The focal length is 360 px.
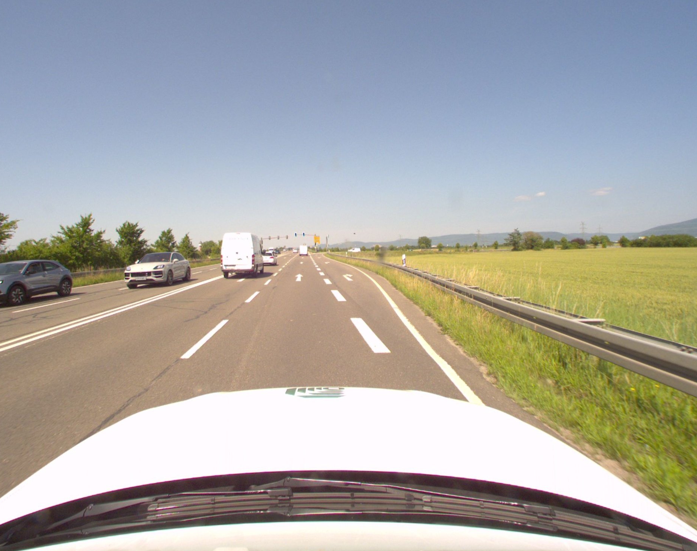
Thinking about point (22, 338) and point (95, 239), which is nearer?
point (22, 338)

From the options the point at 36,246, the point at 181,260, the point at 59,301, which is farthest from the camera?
the point at 36,246

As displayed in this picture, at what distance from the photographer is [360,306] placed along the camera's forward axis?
10028 millimetres

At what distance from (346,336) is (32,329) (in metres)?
6.39

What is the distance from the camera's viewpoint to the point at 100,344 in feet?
18.9

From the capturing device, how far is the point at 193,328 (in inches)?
276

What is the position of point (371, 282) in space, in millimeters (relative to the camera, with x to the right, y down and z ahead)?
(1014, 299, 17430)

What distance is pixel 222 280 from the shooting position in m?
18.8

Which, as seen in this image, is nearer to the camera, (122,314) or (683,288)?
(122,314)

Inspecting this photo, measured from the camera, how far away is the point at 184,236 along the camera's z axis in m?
58.2

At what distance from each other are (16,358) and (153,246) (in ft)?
159

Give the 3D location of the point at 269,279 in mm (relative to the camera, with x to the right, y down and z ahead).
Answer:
(-4258, 225, 19047)

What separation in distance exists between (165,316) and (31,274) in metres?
8.04

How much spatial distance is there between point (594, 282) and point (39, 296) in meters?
27.2

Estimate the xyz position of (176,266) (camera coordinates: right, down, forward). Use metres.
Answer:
(-8.71, -0.42, 17.46)

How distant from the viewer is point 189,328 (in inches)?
277

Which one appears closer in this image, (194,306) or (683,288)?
(194,306)

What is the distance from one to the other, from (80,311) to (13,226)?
17.1 m

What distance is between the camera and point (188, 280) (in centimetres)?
1905

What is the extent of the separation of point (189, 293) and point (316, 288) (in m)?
4.88

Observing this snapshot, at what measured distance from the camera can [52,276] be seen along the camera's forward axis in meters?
13.0

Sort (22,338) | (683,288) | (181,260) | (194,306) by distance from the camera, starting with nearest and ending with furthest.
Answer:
1. (22,338)
2. (194,306)
3. (181,260)
4. (683,288)

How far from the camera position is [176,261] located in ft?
58.5
